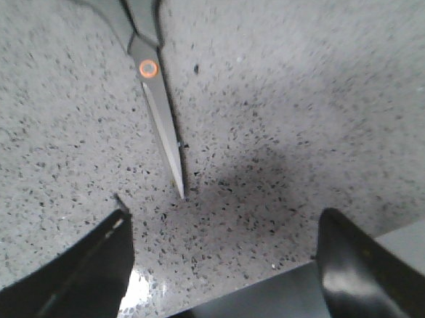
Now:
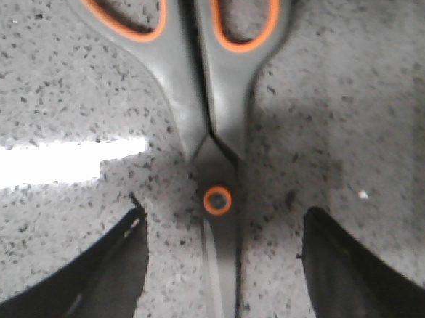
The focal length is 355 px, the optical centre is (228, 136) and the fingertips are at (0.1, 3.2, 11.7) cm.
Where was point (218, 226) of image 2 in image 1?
[153, 87]
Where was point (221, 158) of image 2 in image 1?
[145, 46]
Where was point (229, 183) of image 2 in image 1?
[154, 59]
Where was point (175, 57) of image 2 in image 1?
out of view
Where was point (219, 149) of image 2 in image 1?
[143, 41]
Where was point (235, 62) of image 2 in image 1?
out of view
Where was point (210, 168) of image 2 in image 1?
[140, 52]
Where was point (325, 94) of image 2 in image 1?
[199, 9]
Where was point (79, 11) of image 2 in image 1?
out of view
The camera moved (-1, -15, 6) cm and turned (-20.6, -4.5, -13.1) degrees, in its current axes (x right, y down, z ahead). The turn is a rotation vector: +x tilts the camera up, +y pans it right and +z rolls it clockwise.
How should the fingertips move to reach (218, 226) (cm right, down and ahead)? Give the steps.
Same point in image 1: (153, 87)
Lens distortion: small
Without the rotation = (153, 87) rotated by (20.6, 4.5, 13.1) degrees = (204, -69)
Disparity in y = -69 - 226 = -295 px
Pixels from centre = -69 - 136 = -205 px
Depth = (focal length · move down - pixels from centre · move ahead) / disparity = (355 · (-15) - (-205) · 6) / (-295) = (-5325 - (-1230)) / (-295) = -4095 / (-295) = 13.9 cm
Right of the camera = (x - centre x) · depth / focal length = (218 - 228) · 13.9 / 355 = -0.4 cm
Down from the camera = (y - centre y) · depth / focal length = (226 - 136) · 13.9 / 355 = 3.5 cm
Offset = (right, down, depth) - fingertips = (-0.4, 3.5, 13.9) - (0.1, 3.2, 11.7) = (-0.5, 0.3, 2.2) cm
Would closing now pinch that exact spot? no
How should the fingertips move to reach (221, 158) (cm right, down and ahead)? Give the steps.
Same point in image 1: (145, 46)
Lens distortion: small
Without the rotation = (145, 46) rotated by (20.6, 4.5, 13.1) degrees = (204, -125)
Disparity in y = -125 - 158 = -283 px
Pixels from centre = -125 - 136 = -261 px
Depth = (focal length · move down - pixels from centre · move ahead) / disparity = (355 · (-15) - (-261) · 6) / (-283) = (-5325 - (-1566)) / (-283) = -3759 / (-283) = 13.3 cm
Right of the camera = (x - centre x) · depth / focal length = (221 - 228) · 13.3 / 355 = -0.3 cm
Down from the camera = (y - centre y) · depth / focal length = (158 - 136) · 13.3 / 355 = 0.8 cm
Offset = (right, down, depth) - fingertips = (-0.3, 0.8, 13.3) - (0.1, 3.2, 11.7) = (-0.4, -2.4, 1.6) cm
Would closing now pinch that exact spot? no
